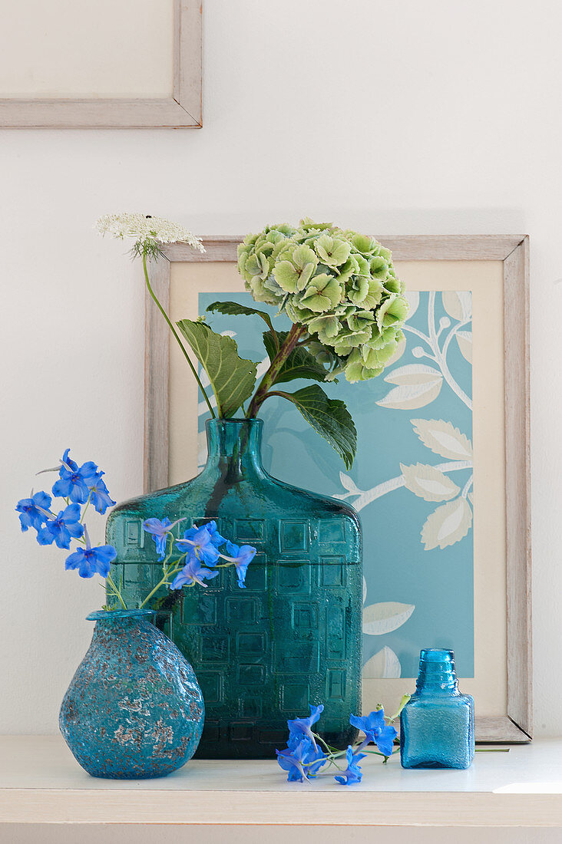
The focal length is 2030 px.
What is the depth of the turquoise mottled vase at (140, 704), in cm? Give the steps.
Endpoints: (135, 608), (135, 779)
True span ≈ 14.5 cm
Apparent span = 779 - 608 = 171 px
Distance from the camera = focal length · true span / apparent span = 2030 · 14.5 / 171 = 172.1 cm
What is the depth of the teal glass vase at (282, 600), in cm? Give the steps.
Endpoints: (235, 419), (235, 758)
True span ≈ 30.6 cm
Apparent span = 758 - 419 = 339 px
Distance from the camera = focal length · true span / apparent span = 2030 · 30.6 / 339 = 183.2 cm
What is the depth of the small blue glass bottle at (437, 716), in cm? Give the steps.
Endpoints: (437, 648), (437, 768)
True span ≈ 10.5 cm
Apparent span = 768 - 648 = 120 px
Distance from the camera = focal length · true span / apparent span = 2030 · 10.5 / 120 = 177.6 cm
